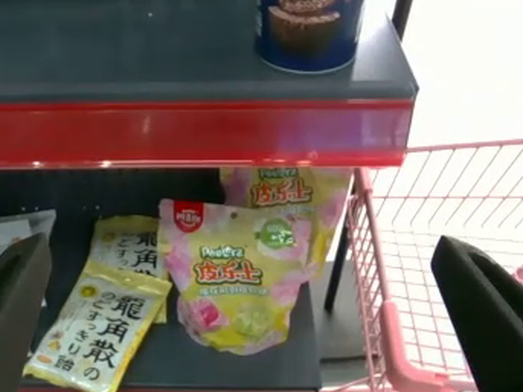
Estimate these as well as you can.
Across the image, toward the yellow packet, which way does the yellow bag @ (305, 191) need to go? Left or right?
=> Left
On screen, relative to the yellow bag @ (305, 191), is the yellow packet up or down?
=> Down
